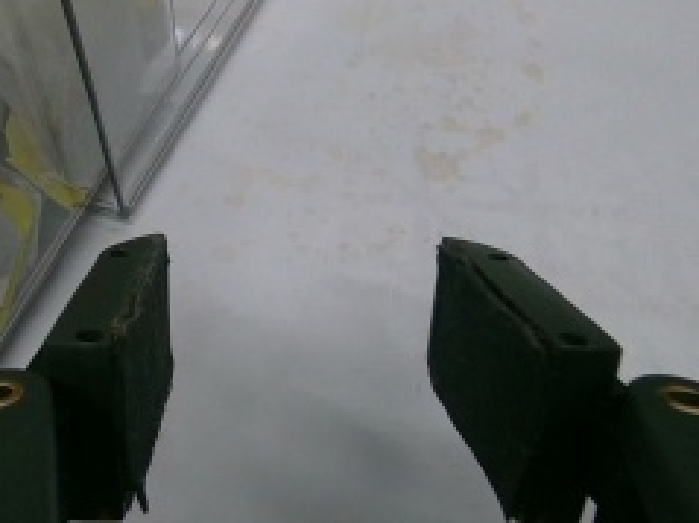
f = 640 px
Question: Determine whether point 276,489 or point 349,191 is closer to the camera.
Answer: Point 276,489

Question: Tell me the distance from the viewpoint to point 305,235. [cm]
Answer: Around 15.0 centimetres

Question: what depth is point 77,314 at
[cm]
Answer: Around 7.3 centimetres

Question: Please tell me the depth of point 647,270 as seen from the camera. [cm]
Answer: Around 15.4 centimetres

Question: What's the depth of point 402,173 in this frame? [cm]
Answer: Around 16.4 centimetres

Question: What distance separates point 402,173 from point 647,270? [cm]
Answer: Around 5.9 centimetres

